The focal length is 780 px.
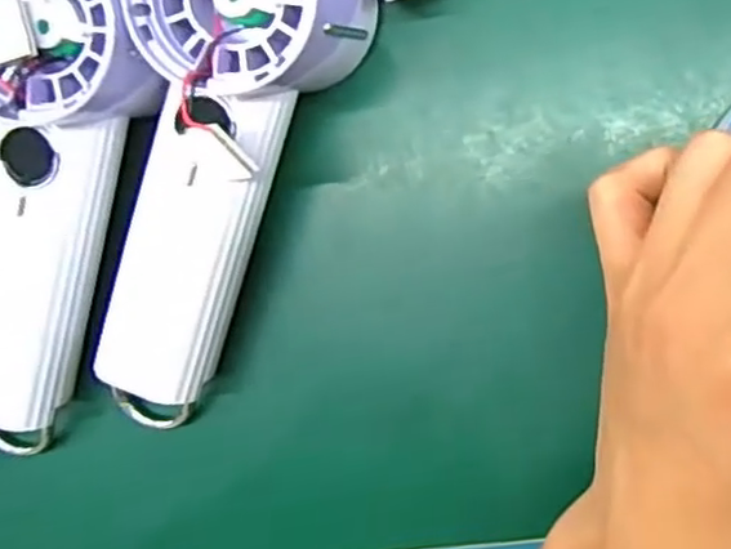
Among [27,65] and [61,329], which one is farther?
[61,329]

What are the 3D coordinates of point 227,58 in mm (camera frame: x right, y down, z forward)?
(-43, -71, 259)

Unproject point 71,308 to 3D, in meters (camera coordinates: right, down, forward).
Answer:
(-0.102, 0.010, 0.315)

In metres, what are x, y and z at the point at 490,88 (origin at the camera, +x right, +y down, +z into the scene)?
(0.048, -0.071, 0.285)

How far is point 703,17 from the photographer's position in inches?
10.35

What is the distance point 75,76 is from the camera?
0.895 ft

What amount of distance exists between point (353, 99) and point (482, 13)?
5.9 centimetres

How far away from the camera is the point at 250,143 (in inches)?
10.76

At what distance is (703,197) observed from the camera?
0.617 ft

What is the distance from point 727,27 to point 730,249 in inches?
5.04

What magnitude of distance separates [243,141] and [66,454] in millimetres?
169

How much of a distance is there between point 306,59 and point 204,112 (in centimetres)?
4.1

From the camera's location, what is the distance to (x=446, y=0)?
28.7cm

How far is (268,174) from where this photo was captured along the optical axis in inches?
11.27

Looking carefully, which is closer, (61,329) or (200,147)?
(200,147)

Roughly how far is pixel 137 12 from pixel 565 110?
0.485 feet

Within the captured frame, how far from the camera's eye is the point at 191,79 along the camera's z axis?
0.832 feet

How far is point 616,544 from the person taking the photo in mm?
209

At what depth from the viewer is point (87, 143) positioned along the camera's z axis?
29.2cm

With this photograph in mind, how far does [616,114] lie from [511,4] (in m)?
0.058
